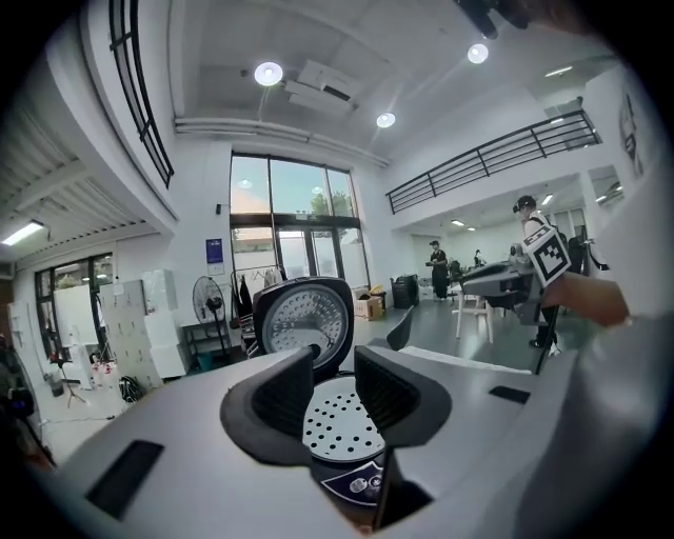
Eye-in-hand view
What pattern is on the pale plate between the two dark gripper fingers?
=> Dark round dots
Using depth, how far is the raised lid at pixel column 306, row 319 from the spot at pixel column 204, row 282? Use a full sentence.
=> The Euclidean distance from the raised lid at pixel column 306, row 319 to the spot at pixel column 204, row 282 measures 296 centimeters.
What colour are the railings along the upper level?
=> Black
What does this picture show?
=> A fisheye view from a gripper holds a dark-rimmed device with a round inner face between its jaws or just beyond them, in a bright, high-ceilinged room with tall windows, an upper level and people in the background.
